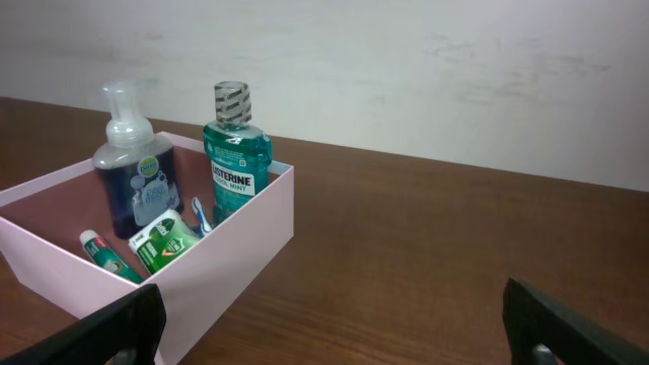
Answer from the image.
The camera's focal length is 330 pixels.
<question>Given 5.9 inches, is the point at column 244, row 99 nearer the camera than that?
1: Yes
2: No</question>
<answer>2</answer>
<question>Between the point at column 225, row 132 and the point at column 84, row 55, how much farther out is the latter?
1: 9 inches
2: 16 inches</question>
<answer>2</answer>
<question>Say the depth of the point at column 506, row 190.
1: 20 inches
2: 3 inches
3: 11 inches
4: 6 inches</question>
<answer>1</answer>
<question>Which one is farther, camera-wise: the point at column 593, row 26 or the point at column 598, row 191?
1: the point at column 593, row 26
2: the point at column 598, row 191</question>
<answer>2</answer>
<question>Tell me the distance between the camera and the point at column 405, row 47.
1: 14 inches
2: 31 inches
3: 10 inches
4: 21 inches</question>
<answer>4</answer>
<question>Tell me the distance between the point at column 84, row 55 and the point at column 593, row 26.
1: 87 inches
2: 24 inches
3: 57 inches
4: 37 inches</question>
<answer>4</answer>
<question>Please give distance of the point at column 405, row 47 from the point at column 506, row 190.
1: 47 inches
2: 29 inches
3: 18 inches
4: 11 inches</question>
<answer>4</answer>
